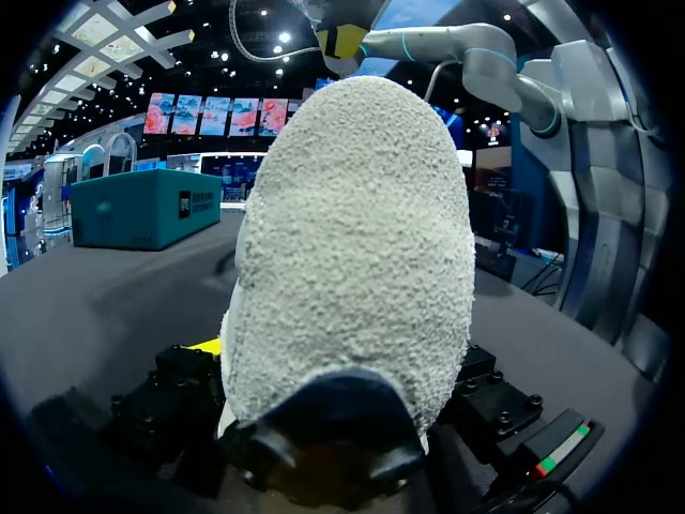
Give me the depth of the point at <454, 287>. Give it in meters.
Approx. 0.049 meters.
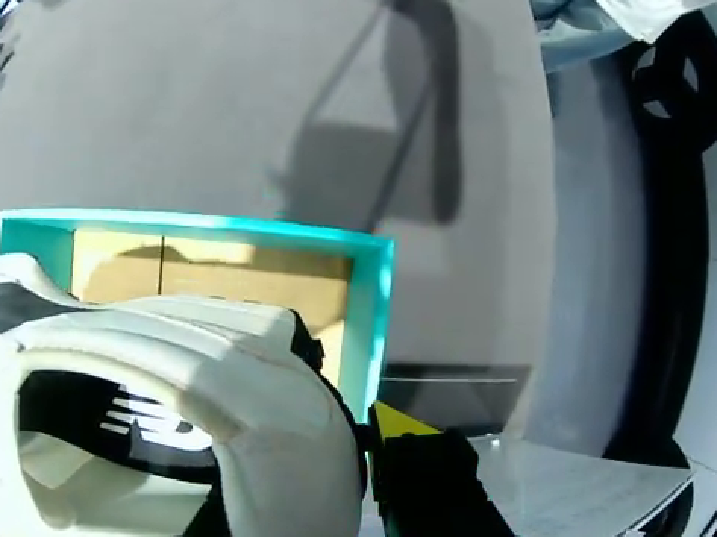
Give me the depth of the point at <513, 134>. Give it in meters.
Approx. 0.379 meters.
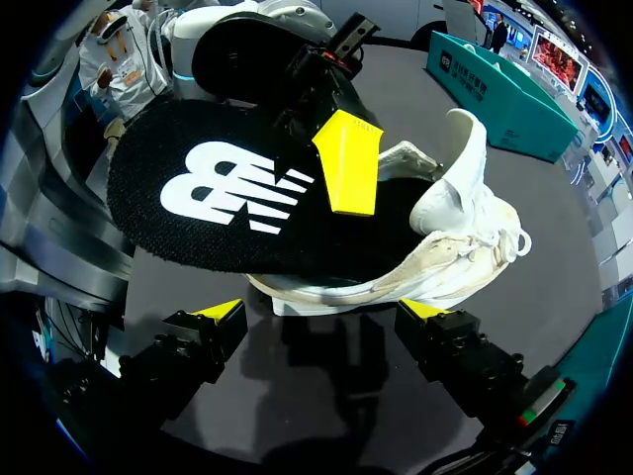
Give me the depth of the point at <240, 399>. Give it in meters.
Approx. 0.148 meters.
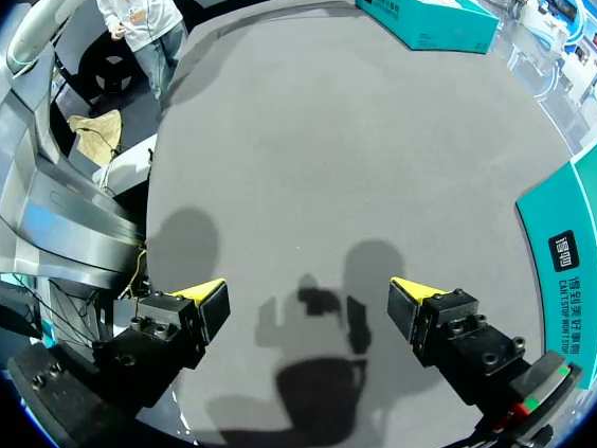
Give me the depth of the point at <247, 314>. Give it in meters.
Approx. 0.269 meters.
